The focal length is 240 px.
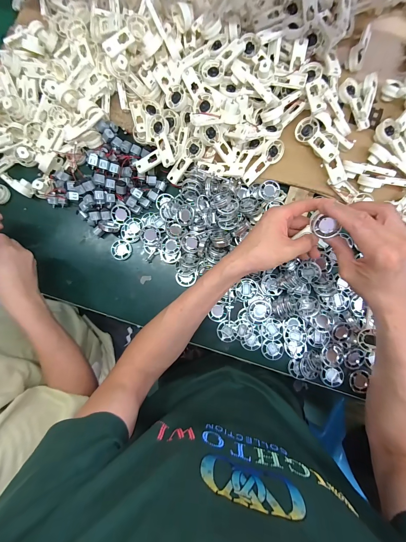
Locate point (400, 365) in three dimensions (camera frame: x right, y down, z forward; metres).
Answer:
(0.263, 0.126, 0.319)

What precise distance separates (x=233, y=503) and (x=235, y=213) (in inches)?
15.06

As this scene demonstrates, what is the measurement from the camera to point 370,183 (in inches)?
16.70

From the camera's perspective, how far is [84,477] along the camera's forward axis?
223mm

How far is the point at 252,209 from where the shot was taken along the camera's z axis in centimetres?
44.0

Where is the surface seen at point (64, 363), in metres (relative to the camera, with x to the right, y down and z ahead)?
(-0.230, 0.154, 0.397)

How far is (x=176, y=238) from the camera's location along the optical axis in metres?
0.463

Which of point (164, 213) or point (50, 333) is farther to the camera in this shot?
point (164, 213)

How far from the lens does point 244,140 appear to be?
410 mm

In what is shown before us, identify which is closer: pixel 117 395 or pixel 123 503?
pixel 123 503

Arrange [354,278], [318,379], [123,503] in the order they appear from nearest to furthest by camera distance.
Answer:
[123,503], [354,278], [318,379]

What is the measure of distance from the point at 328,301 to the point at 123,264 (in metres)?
0.399

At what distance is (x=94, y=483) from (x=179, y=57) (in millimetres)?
627

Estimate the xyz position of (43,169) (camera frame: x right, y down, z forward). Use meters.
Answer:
(-0.321, -0.204, 0.481)

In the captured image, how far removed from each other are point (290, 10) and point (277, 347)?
0.619m

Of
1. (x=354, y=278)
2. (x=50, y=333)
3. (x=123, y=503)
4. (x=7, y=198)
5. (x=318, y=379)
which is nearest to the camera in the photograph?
(x=123, y=503)

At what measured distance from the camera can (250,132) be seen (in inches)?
16.14

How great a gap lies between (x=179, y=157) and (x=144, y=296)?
0.276 m

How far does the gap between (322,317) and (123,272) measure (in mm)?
391

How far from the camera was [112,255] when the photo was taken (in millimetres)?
485

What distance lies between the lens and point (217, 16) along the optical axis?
1.413 ft

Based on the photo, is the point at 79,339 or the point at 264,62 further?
the point at 79,339

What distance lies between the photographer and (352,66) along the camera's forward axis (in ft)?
1.499
